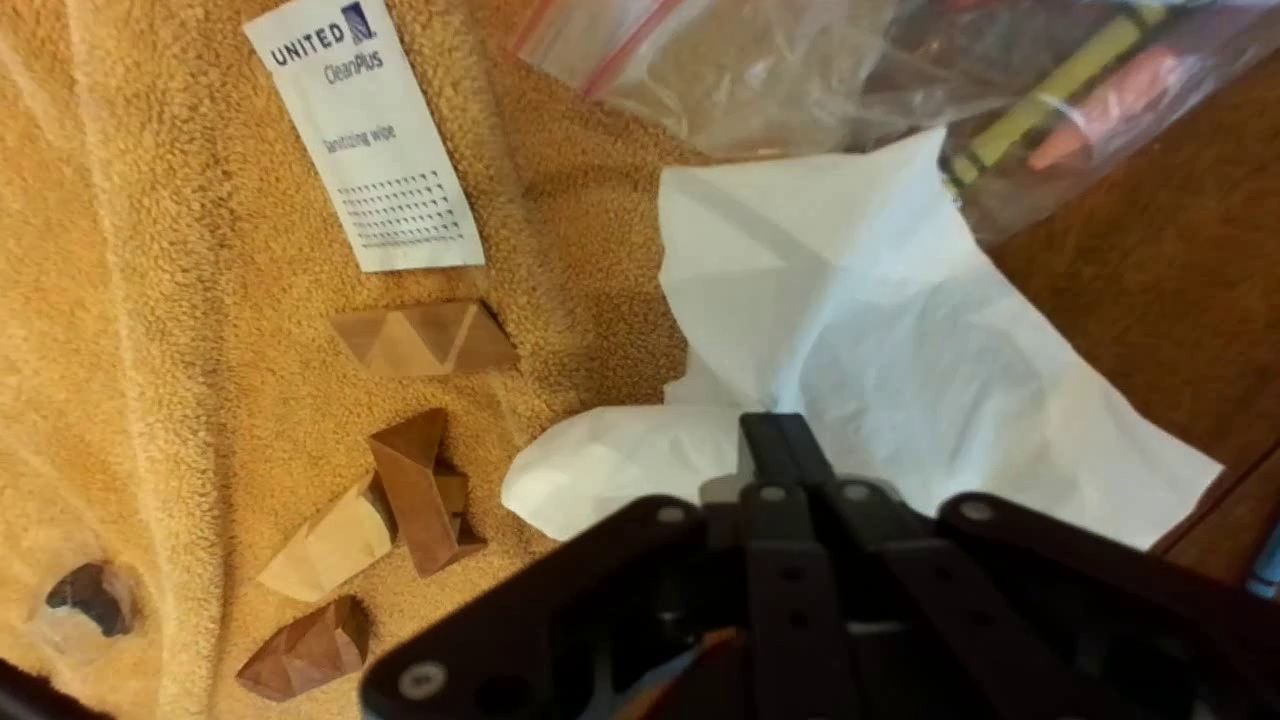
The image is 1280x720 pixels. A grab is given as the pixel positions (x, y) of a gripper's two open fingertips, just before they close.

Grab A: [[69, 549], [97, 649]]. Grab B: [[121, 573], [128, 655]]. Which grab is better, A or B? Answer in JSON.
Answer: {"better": "A", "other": "slips"}

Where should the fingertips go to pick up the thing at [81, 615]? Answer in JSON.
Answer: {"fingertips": [[88, 647], [92, 556]]}

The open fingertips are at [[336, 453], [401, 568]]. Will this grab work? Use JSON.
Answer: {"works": true}

